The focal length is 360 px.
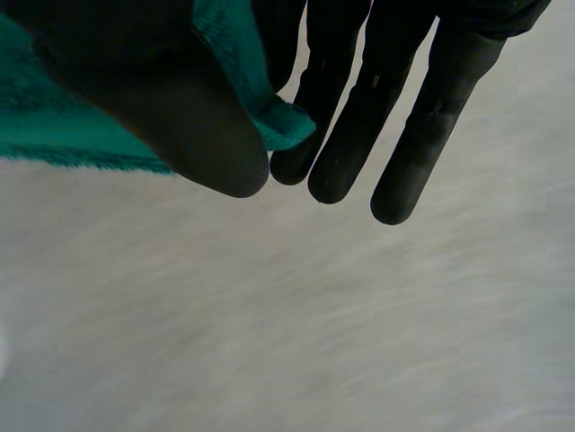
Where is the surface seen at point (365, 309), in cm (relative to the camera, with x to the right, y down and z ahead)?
(15.1, 18.0, 66.3)

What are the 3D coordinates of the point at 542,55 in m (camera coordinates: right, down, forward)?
(0.465, -0.284, 0.632)

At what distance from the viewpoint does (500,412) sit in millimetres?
815

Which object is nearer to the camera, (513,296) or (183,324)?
(183,324)

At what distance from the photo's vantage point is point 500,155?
661 millimetres

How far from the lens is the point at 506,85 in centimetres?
62.9

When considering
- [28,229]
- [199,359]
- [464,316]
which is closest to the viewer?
[28,229]

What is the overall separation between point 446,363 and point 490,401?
0.182 m

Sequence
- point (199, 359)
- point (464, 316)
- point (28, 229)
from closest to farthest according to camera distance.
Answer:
point (28, 229)
point (199, 359)
point (464, 316)

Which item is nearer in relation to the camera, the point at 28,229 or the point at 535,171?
the point at 28,229

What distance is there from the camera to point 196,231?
0.556 metres

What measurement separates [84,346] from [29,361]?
0.079m

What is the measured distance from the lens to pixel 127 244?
1.754 ft

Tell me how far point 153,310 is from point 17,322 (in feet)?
0.630

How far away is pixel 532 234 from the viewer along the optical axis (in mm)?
721

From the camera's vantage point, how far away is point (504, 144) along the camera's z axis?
25.87 inches

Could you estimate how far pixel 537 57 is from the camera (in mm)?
631

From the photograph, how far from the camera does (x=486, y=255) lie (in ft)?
2.309

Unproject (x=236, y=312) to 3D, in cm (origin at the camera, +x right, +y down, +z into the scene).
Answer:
(-8.1, 16.9, 60.3)

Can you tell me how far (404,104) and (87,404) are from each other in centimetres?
72.3

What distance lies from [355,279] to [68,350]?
1.592 feet

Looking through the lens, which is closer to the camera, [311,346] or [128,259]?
[128,259]

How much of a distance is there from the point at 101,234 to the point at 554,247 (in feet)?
2.865
